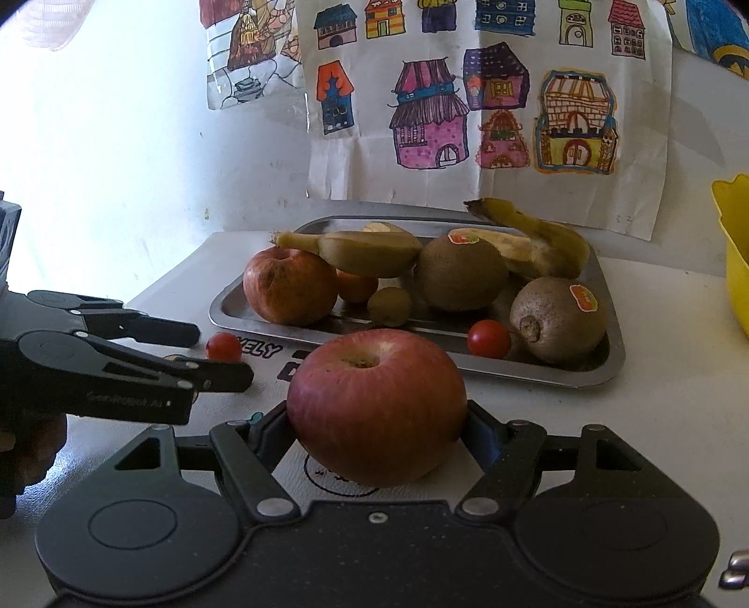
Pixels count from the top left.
<question>Is it false that the cherry tomato located at x=487, y=336 is bigger than the red apple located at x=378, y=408 in real life?</question>
<answer>Yes</answer>
<question>In a nearest-first ordering of the red apple and the cherry tomato located at x=487, y=336 by distance from the camera, would placing the cherry tomato located at x=487, y=336 second be correct or wrong?</question>
<answer>Correct</answer>
<question>If this photo were cropped to just its left half, would most of the metal tray located at x=230, y=311 survive the crop?</question>
<answer>Yes</answer>
<question>Would turning the camera right swing it away from or toward the cherry tomato located at x=487, y=336?</question>
<answer>Toward</answer>
<question>If the cherry tomato located at x=487, y=336 and the red apple were towed in a line straight toward the camera, would the red apple be in front?</question>
<answer>Yes</answer>
